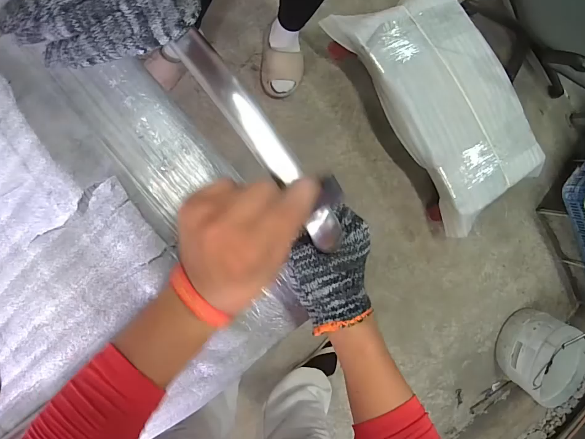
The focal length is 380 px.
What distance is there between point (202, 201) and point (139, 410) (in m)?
0.171

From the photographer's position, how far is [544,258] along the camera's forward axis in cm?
131.7

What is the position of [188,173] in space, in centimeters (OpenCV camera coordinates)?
(-10.1, -4.7, 36.3)

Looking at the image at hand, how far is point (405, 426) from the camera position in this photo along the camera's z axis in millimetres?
295

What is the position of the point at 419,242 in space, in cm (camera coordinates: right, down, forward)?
(43.0, 6.4, 123.1)

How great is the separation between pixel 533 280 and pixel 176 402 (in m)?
1.475

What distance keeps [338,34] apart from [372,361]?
3.042 ft

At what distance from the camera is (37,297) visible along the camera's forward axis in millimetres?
335

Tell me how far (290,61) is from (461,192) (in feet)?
2.059

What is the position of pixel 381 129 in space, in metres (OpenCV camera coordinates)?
(0.280, -0.289, 1.149)

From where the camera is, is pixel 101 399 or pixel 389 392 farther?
pixel 389 392

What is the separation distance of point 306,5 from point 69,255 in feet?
2.772

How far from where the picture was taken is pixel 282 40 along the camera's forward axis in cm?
103.1

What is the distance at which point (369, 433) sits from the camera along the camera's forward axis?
0.982 ft

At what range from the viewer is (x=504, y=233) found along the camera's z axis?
50.58 inches

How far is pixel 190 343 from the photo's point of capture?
27.5cm

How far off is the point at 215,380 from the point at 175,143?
0.849ft

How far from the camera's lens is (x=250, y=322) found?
38.8 cm

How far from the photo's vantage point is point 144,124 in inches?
13.87

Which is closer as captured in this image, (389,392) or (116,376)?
(116,376)
